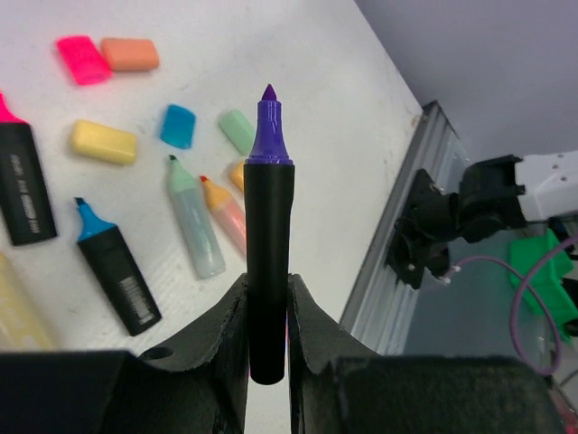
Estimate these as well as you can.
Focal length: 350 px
<question>how wide would u say the blue cap seen at (x=178, y=126) is</question>
<answer>2.6 centimeters</answer>
<question>How long is the blue-tipped pen seen at (x=114, y=267) in actual size?</question>
<answer>9.9 centimeters</answer>
<question>How far is the yellow cap seen at (x=104, y=143) from where the picture was taken?</question>
<answer>24.2 centimeters</answer>
<question>Before I do anything, I need to know how wide the orange cap seen at (x=128, y=54) is.</question>
<answer>2.5 centimeters</answer>
<question>In this image, is the yellow cap seen at (x=104, y=143) narrower than 1 centimeter?</question>
<answer>no</answer>
<question>Tell me how far into the scene the blue-tipped pen seen at (x=114, y=267) sits, measured from the camera.</question>
<answer>23.1 centimeters</answer>
<question>Hey, which is nearer the camera, the peach pen seen at (x=221, y=206) or the pink-tipped pen seen at (x=23, y=185)?</question>
<answer>the pink-tipped pen</answer>
<question>Estimate how far from the lens the mint cap seen at (x=237, y=131) is.</question>
<answer>32.7 centimeters</answer>
